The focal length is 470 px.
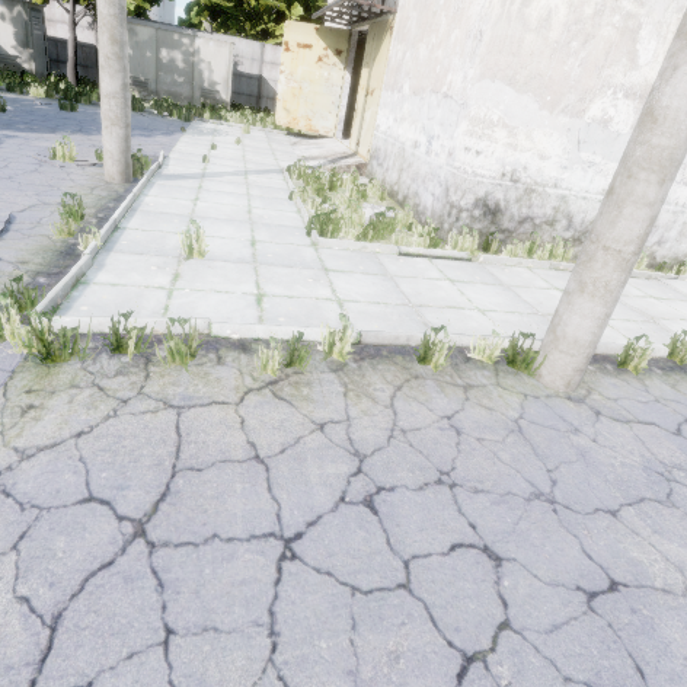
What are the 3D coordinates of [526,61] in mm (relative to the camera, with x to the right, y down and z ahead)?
(2985, -4628, 7361)

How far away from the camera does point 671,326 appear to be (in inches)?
276

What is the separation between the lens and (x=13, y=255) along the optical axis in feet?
17.7

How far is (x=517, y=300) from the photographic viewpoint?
701 centimetres

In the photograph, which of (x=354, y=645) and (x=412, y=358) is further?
(x=412, y=358)

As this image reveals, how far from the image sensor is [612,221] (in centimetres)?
413

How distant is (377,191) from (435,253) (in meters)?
4.03

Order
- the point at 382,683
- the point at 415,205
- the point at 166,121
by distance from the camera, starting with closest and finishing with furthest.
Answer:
1. the point at 382,683
2. the point at 415,205
3. the point at 166,121

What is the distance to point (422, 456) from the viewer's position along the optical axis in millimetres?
3675

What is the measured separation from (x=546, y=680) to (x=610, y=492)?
1.73 m

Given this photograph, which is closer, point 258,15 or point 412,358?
point 412,358

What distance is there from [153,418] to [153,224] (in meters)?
4.63

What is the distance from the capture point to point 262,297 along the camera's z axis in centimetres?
559

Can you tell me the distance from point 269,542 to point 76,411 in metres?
1.78

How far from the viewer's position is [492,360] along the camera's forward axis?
5128 millimetres

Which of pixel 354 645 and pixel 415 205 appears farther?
pixel 415 205

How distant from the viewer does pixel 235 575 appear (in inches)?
102

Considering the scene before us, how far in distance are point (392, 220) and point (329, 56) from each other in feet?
40.7

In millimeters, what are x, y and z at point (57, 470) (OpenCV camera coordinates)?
(-1795, 786, 2961)

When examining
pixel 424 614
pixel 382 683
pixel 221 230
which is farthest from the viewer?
pixel 221 230

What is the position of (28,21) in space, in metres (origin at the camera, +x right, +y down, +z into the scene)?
(-14.31, -14.68, 20.07)

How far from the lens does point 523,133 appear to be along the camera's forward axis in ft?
26.2

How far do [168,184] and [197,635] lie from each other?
9.01 meters
